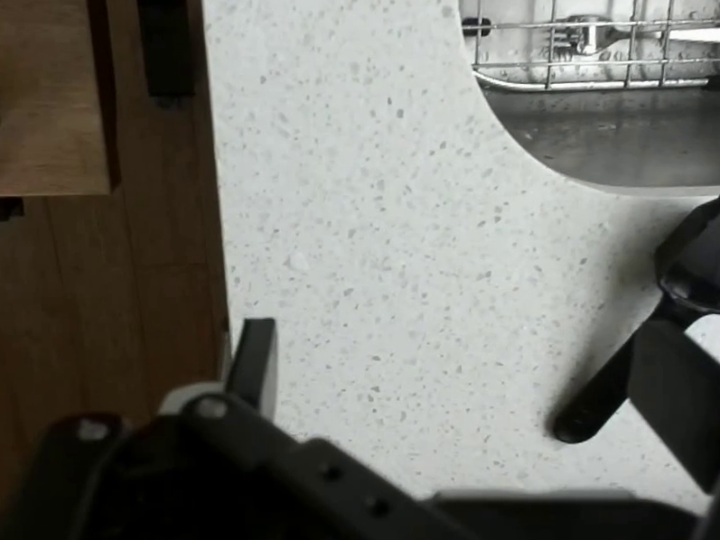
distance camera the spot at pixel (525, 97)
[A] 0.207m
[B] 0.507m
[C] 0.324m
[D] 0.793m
B
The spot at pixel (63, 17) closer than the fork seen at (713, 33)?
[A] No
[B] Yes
B
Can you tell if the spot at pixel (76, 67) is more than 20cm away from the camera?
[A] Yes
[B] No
A
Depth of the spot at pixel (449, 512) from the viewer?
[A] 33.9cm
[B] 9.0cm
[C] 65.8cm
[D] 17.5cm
B
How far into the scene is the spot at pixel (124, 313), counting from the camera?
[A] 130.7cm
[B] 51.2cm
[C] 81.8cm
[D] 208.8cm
A
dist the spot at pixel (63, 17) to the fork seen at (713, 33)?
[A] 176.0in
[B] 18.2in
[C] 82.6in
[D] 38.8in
B
